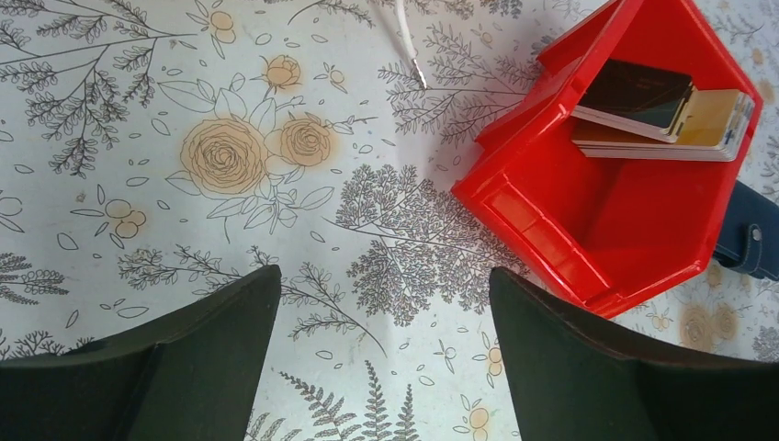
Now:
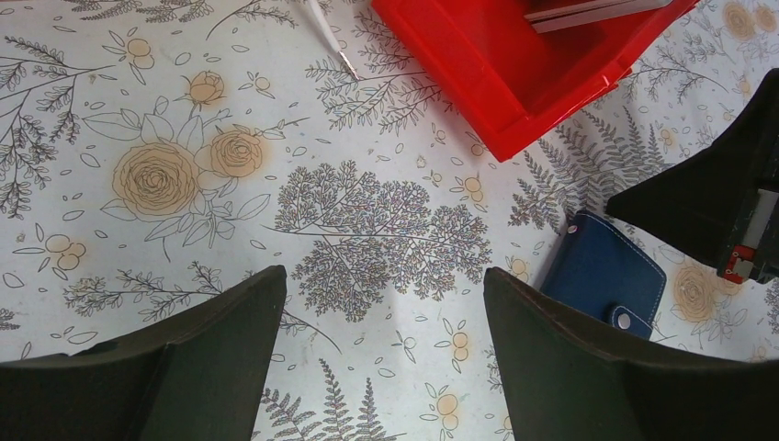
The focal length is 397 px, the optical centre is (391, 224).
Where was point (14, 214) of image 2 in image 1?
[76, 172]
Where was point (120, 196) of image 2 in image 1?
[187, 168]
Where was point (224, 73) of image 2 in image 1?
[301, 61]
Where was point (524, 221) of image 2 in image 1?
hidden
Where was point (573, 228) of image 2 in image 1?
hidden
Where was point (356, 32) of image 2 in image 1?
[427, 42]
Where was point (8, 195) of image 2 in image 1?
[73, 150]
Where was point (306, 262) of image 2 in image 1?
[362, 260]
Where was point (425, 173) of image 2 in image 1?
hidden
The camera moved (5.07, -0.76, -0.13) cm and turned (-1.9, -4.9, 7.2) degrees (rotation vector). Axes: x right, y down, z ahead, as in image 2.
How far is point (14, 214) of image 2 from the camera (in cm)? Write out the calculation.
Same point in image 1: (76, 172)
Lens distortion: small
With the camera's turn undone = (76, 172) rotated by (1.9, 4.9, -7.2) degrees = (123, 198)
Shift in x = 123 - 14 = 109 px
Pixels from centre = 123 - 391 = -268 px
Depth = (focal length * move right - pixels from centre * move ahead) / shift = (397 * 5.07 - (-268) * (-0.13)) / 109 = (2012.79 - 34.84) / 109 = 1977.95 / 109 = 18.1 cm
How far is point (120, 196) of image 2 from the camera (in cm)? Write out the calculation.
Same point in image 1: (187, 168)
Lens distortion: small
With the camera's turn undone = (187, 168) rotated by (1.9, 4.9, -7.2) degrees = (221, 180)
Shift in x = 221 - 120 = 101 px
Pixels from centre = 221 - 391 = -170 px
Depth = (focal length * move right - pixels from centre * move ahead) / shift = (397 * 5.07 - (-170) * (-0.13)) / 101 = (2012.79 - 22.1) / 101 = 1990.69 / 101 = 19.7 cm
